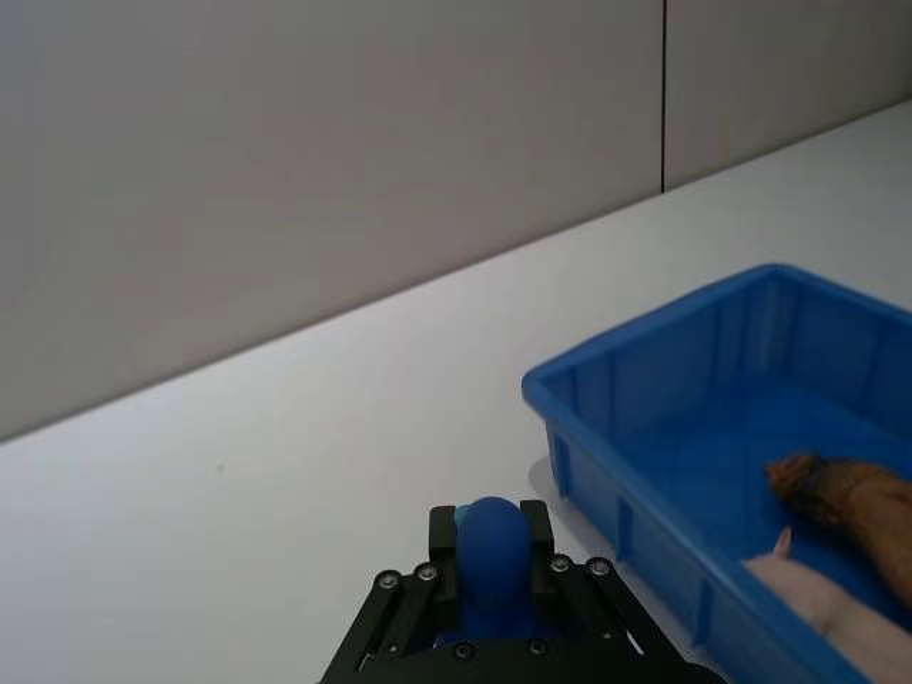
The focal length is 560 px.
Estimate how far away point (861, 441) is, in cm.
28.6
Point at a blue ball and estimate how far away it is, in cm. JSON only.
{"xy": [492, 540], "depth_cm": 15.1}
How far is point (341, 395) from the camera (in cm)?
39.2
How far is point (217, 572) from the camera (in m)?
0.283
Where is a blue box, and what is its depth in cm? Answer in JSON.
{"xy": [774, 362], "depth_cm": 33.4}
